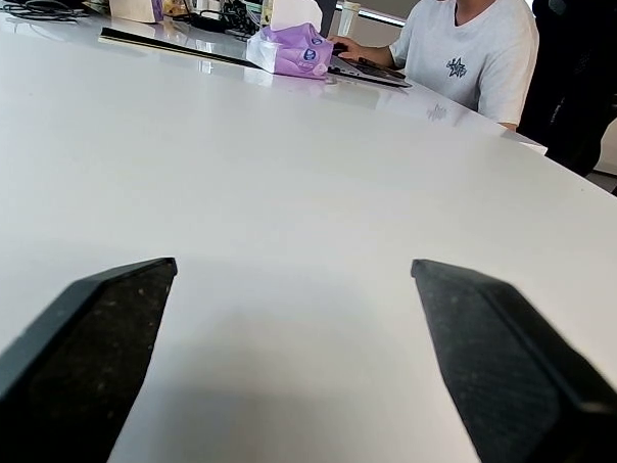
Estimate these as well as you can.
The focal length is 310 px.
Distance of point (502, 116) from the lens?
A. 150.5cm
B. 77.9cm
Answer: B
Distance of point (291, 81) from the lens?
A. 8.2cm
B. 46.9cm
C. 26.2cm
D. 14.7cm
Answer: B
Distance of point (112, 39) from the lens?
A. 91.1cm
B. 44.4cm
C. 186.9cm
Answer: B
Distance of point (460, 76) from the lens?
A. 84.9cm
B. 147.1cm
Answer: A
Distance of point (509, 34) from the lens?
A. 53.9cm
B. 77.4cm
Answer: B
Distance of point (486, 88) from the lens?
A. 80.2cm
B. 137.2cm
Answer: A
